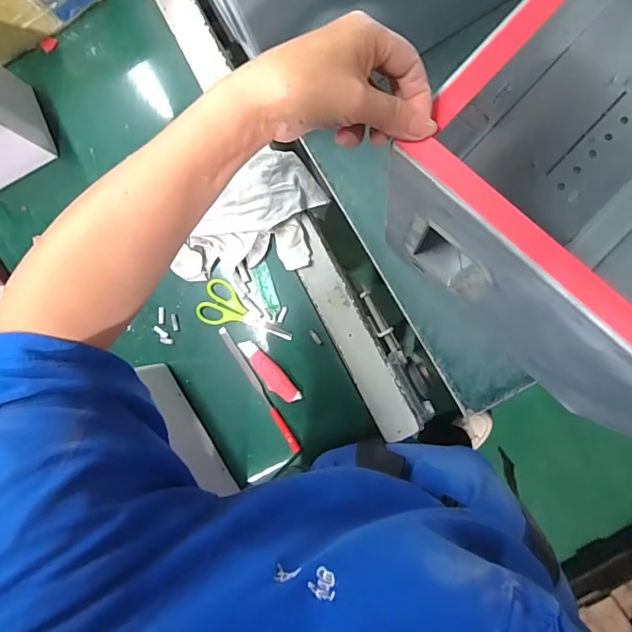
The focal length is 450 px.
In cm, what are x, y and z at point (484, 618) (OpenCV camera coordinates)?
(8.6, 15.3, 23.8)

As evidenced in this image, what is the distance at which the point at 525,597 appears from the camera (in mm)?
260

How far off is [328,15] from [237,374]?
418 mm

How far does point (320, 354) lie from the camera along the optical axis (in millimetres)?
575

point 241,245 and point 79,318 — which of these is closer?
point 79,318

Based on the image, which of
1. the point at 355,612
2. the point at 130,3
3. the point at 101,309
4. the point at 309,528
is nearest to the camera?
the point at 355,612

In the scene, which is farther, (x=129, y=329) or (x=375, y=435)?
(x=129, y=329)

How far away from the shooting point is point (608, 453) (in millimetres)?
1190

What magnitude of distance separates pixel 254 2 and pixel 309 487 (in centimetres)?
39.1

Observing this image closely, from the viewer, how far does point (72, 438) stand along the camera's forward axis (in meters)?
0.231

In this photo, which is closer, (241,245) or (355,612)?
(355,612)

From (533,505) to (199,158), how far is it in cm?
138.7

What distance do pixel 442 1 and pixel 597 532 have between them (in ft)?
4.354

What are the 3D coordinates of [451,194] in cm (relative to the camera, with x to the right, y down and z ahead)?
(8.0, -7.3, 26.4)

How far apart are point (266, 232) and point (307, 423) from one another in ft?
0.821

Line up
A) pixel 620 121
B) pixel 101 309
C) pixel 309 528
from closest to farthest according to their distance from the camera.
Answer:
pixel 101 309, pixel 309 528, pixel 620 121

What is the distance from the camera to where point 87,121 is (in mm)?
666

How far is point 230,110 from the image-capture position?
0.222 m

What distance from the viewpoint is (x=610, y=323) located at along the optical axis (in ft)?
0.818

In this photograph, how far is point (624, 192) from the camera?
0.534 meters

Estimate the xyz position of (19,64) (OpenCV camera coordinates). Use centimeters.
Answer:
(-45.0, -38.2, 66.9)

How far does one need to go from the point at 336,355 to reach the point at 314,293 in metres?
0.082

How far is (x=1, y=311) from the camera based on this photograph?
0.252 m
